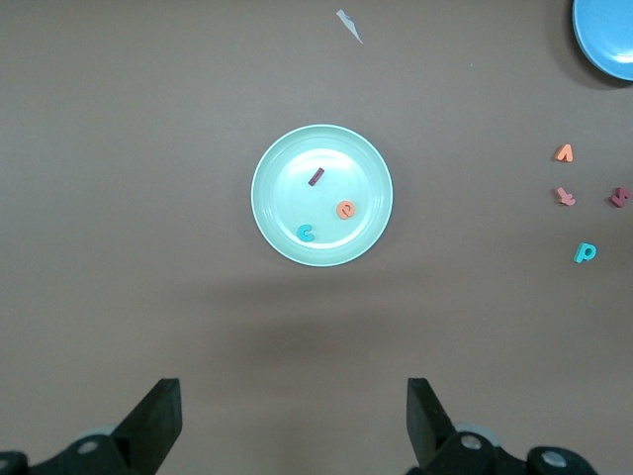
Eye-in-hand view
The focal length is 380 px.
The Euclidean distance from the gripper fingertips to the green plate at 302,218 is 0.402 meters.
